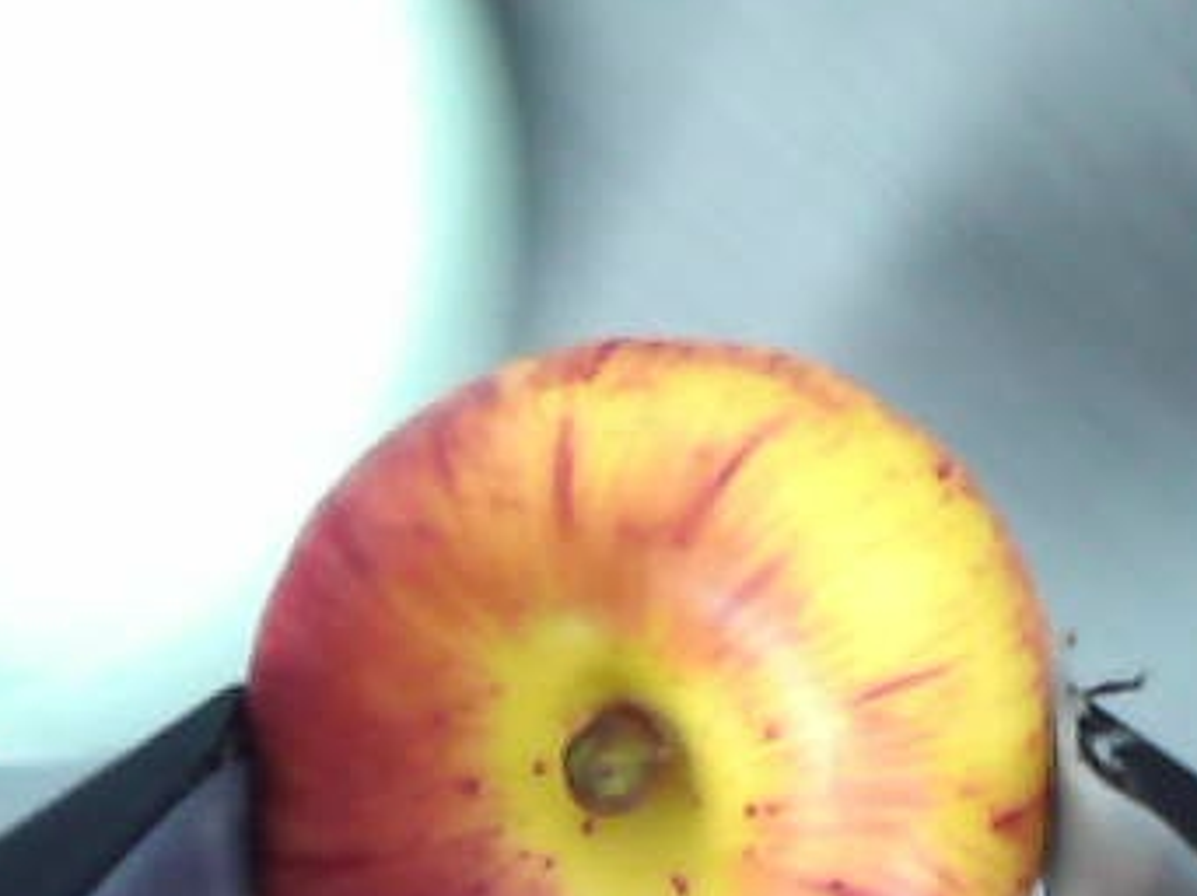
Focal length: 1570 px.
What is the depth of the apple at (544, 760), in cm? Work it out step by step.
Physical size ≈ 6.3 cm
Endpoints: (265, 778), (1047, 729)
Size in pixels = √((1047 - 265)² + (778 - 729)²) = 784 px
Distance = focal length × physical size / size in pixels = 1570 × 6.3 / 784 = 12.6 cm
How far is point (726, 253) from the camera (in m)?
0.27
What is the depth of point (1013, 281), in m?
0.26
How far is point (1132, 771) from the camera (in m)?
0.12
